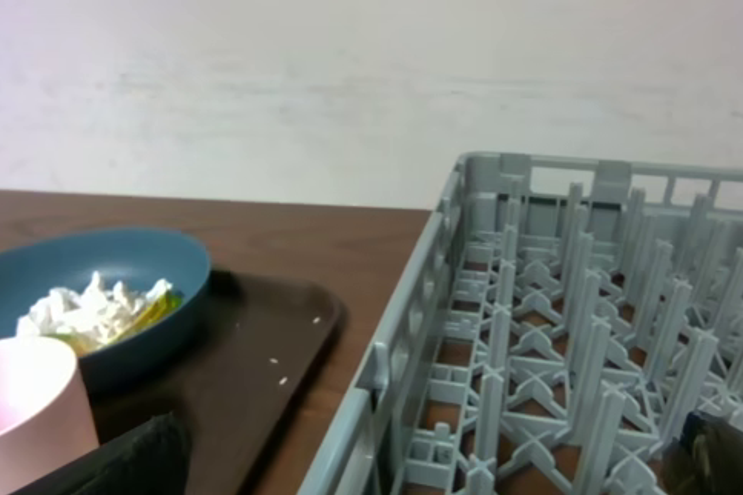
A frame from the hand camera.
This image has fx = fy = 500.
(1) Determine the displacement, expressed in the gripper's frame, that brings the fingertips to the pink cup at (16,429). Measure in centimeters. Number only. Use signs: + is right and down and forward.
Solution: [-16.9, 7.2, 8.6]
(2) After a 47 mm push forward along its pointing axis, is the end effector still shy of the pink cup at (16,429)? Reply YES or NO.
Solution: YES.
